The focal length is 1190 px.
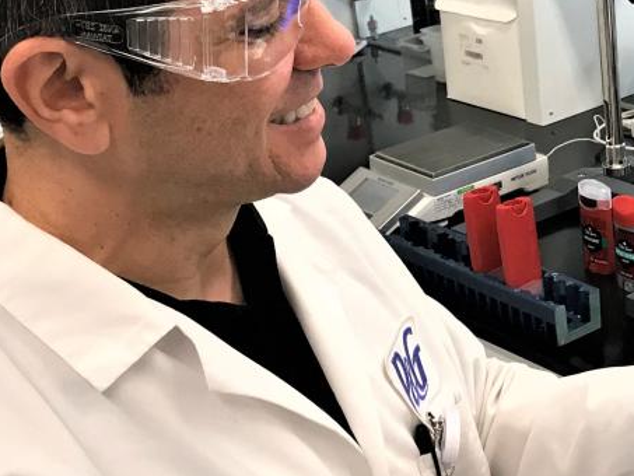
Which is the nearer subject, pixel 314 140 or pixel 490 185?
pixel 314 140

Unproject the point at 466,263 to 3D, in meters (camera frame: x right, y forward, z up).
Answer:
(0.24, 1.93, -0.04)

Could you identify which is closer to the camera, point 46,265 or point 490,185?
point 46,265

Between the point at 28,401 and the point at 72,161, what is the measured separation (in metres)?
0.20

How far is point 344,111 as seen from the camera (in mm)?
2811

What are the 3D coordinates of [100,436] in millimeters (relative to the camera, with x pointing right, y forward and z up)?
(-168, 933, -153)

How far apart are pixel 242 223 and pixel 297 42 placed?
256 millimetres

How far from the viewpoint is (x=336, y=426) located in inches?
40.0

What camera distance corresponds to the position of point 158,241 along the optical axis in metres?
1.02

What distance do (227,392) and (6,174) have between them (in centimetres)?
29

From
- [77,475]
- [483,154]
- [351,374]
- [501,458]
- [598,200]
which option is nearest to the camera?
[77,475]

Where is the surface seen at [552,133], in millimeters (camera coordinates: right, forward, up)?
(494, 2487, 219)

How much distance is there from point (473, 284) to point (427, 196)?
11.5 inches

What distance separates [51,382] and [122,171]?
18 centimetres

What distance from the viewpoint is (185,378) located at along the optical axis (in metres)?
0.97

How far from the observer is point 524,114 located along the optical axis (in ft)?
8.46

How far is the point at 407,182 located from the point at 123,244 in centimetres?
120

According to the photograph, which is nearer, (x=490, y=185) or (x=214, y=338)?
(x=214, y=338)

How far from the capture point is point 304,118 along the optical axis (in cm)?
100

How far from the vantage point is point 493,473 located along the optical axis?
131 cm

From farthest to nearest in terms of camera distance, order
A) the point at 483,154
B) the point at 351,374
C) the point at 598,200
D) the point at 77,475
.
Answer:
the point at 483,154 > the point at 598,200 > the point at 351,374 > the point at 77,475

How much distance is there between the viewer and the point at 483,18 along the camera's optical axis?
102 inches

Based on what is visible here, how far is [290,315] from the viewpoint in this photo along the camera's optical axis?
44.6 inches
